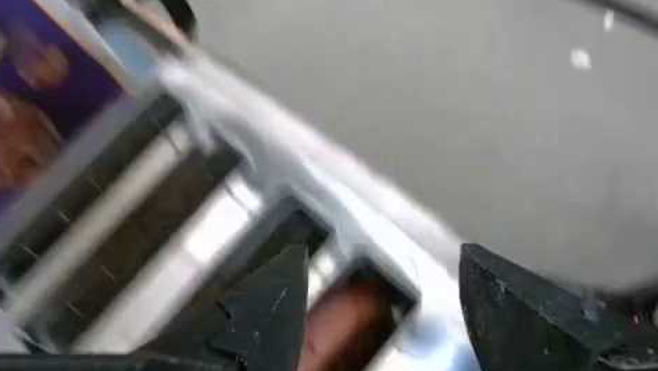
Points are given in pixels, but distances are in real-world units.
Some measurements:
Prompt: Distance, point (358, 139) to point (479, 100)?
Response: They're about 34.7 cm apart.

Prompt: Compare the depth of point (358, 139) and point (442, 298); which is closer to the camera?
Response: Point (442, 298) is nearer.

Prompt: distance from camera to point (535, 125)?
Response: 116.7 cm.

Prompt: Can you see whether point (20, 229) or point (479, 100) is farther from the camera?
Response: It's point (479, 100).

